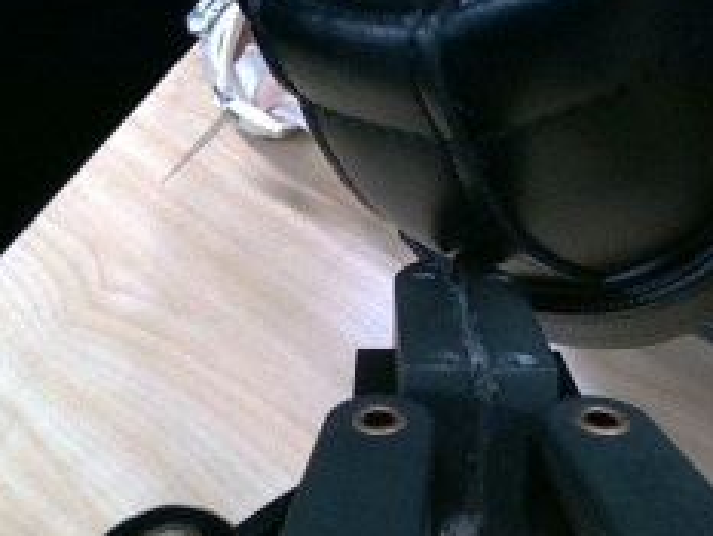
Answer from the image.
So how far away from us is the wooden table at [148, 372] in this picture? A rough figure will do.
Depth: 321mm.
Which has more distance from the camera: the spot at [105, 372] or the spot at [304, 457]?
The spot at [105, 372] is farther.
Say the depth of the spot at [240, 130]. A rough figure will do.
Looks like 383mm.
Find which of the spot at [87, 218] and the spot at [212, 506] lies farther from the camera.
The spot at [87, 218] is more distant.
